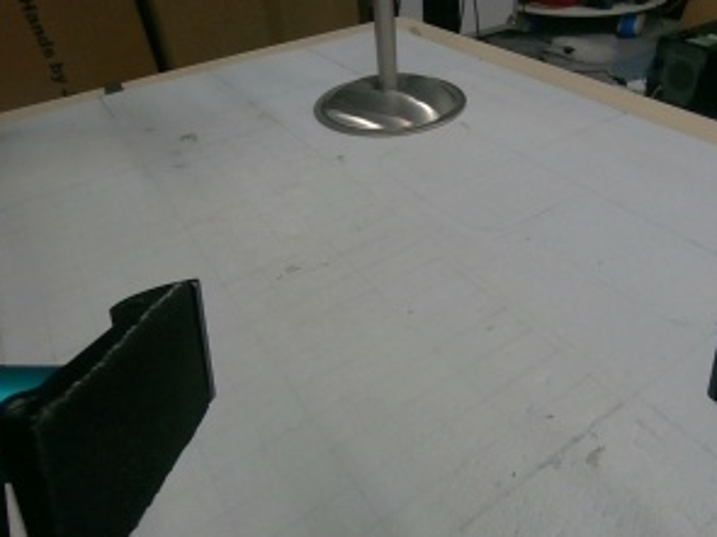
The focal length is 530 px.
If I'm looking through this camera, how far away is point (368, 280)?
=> 12.4 in.
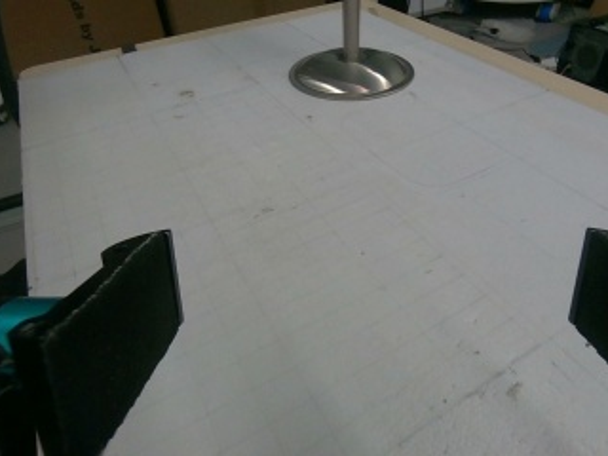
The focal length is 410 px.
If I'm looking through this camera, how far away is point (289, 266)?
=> 10.7 in.
